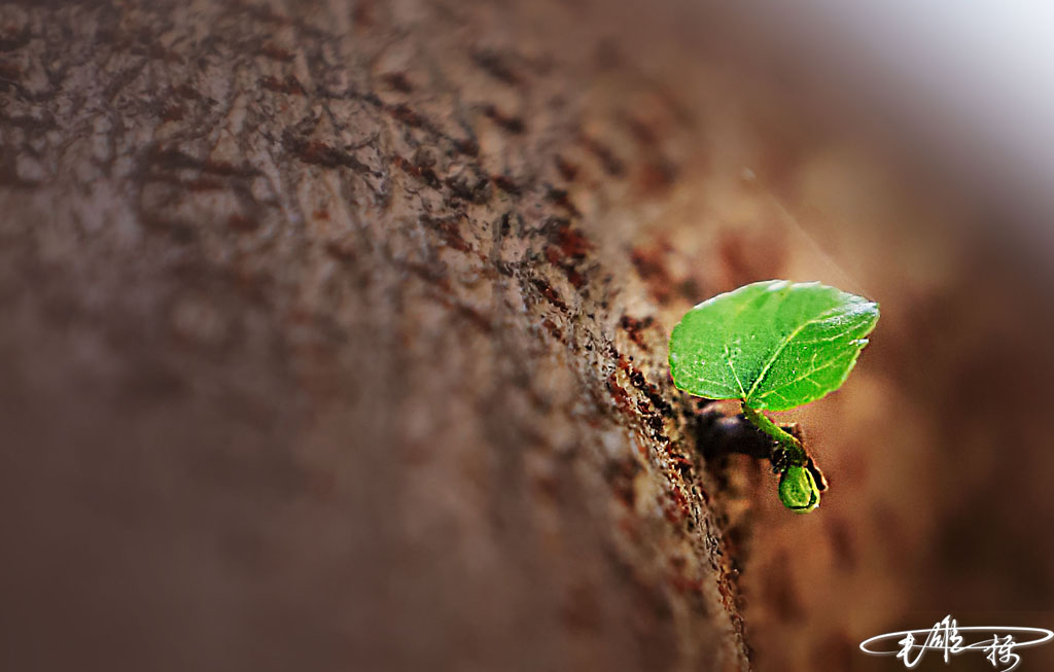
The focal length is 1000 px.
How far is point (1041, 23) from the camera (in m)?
0.149
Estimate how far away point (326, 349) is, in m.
0.119
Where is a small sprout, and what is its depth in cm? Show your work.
Position in the image: (773, 362)
Opposite edges: (756, 282), (806, 509)
Span in the image = sqrt((806 - 756)**2 + (509 - 282)**2) = 232 px
Physical span ~ 2.8 cm
Depth = focal length * physical span / span in the image = 1000 * 2.8 / 232 = 12.1 cm
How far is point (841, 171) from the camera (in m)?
0.139
